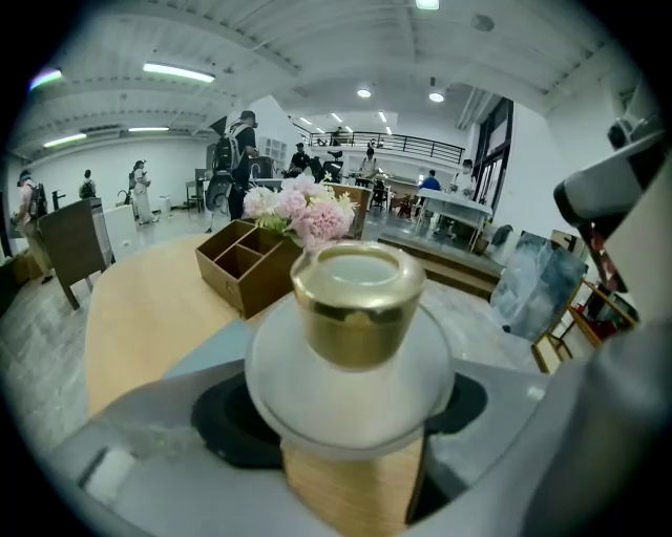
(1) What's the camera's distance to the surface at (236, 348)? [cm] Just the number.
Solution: 16.3
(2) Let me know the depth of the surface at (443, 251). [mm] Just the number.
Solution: 1803
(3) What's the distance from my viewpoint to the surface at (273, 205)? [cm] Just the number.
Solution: 17.3
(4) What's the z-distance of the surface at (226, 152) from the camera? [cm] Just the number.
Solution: 119.7
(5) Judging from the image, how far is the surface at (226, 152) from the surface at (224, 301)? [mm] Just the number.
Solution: 1883
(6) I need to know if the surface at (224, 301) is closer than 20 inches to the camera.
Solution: Yep
